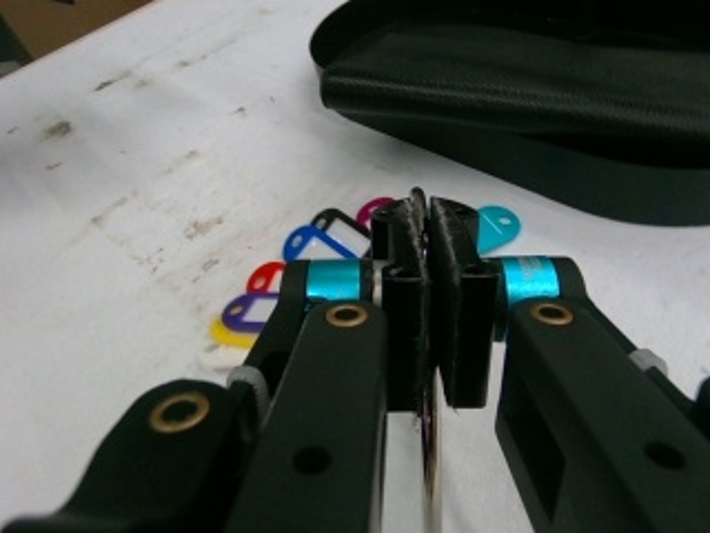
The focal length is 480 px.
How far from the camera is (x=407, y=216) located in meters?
0.11

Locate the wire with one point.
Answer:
(429,456)

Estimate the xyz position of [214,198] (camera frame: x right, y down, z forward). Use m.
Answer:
(-0.079, -0.038, 0.275)

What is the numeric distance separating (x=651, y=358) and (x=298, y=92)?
311 mm

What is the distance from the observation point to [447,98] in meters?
0.20

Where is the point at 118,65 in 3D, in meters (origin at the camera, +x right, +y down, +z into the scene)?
(-0.214, -0.182, 0.447)

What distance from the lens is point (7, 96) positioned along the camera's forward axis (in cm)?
45.6

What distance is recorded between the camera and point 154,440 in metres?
0.06

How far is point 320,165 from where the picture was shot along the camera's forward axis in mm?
273

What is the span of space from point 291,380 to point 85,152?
35.2cm

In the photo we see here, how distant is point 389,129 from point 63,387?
0.20 m

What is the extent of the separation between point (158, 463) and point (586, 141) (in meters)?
0.19

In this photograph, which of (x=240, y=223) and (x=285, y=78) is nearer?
(x=240, y=223)

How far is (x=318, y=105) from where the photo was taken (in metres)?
0.32

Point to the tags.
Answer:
(300, 252)

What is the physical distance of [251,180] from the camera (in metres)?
0.28

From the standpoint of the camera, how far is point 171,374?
0.20 metres

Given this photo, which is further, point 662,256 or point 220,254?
point 220,254

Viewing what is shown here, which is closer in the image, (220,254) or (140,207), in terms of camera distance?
(220,254)
